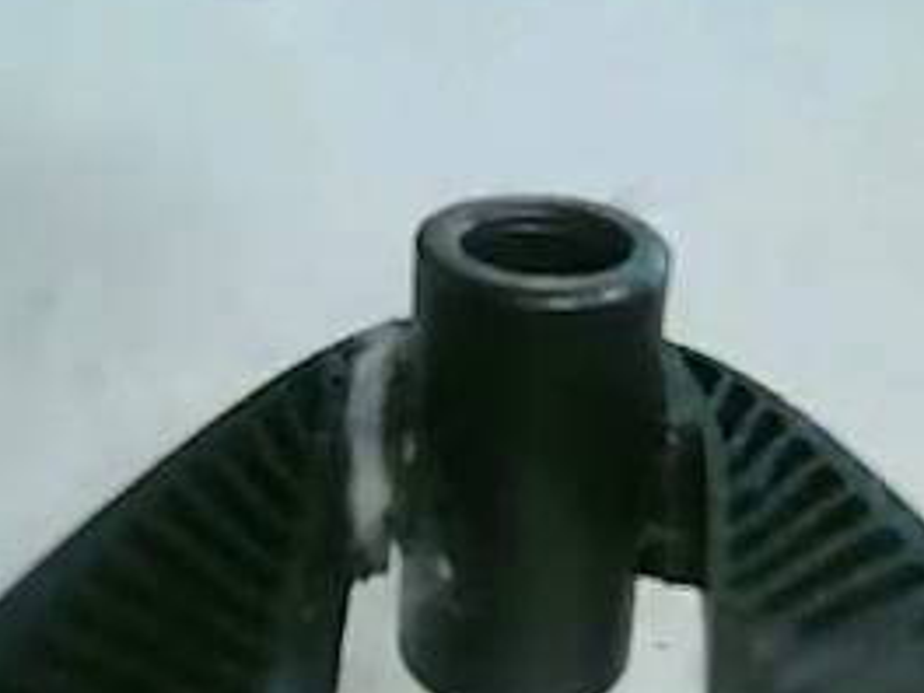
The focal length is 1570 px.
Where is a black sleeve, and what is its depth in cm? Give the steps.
Position in the image: (533, 453)
Edge pixels: (385, 432), (665, 479)
Size in the image = sqrt((665 - 385)^2 + (479 - 432)^2) = 284 px
Physical size ≈ 2.3 cm
Depth = focal length * physical size / size in the image = 1570 * 2.3 / 284 = 12.7 cm
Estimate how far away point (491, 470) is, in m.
0.12
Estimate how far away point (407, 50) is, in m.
0.40
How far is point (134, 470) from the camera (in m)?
0.28
